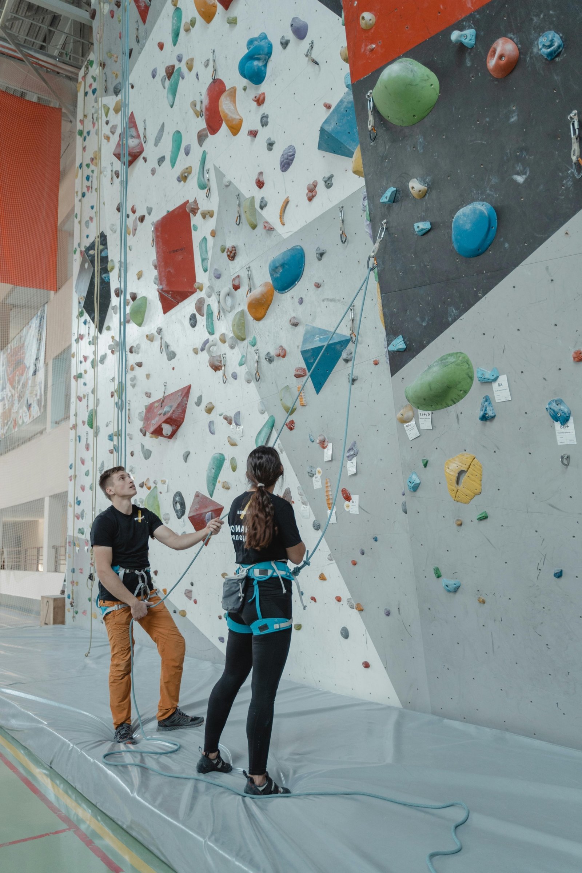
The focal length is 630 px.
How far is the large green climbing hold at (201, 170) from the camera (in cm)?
407.4
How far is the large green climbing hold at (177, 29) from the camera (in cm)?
437.1
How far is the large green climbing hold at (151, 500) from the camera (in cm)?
460.2
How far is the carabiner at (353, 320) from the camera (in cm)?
292.0
